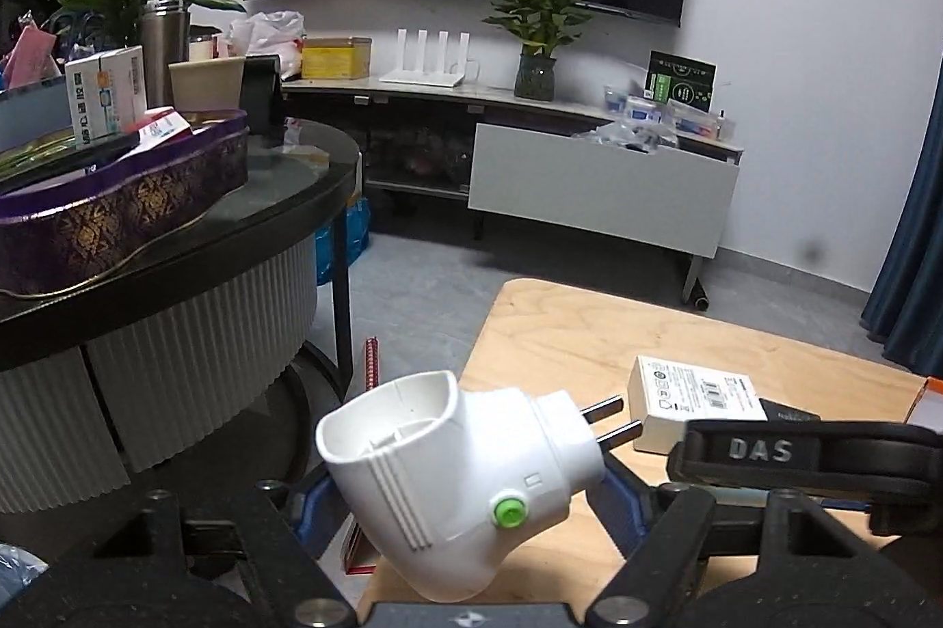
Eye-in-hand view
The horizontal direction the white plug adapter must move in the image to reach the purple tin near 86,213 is left.
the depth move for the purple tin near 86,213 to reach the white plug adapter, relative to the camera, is closer
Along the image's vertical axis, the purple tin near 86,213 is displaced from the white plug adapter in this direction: up.
